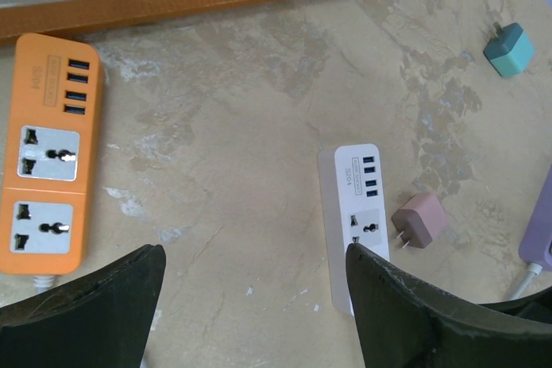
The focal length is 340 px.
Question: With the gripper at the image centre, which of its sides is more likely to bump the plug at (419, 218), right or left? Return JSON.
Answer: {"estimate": "right"}

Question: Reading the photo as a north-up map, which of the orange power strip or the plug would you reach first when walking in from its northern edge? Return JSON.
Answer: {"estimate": "the orange power strip"}

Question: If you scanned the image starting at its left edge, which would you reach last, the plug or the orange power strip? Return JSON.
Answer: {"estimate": "the plug"}

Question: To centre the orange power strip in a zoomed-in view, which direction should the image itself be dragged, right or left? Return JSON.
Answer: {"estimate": "right"}

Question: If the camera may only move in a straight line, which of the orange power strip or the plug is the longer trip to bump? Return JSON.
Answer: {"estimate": "the plug"}

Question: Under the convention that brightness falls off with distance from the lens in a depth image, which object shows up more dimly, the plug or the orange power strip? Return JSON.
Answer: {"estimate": "the plug"}

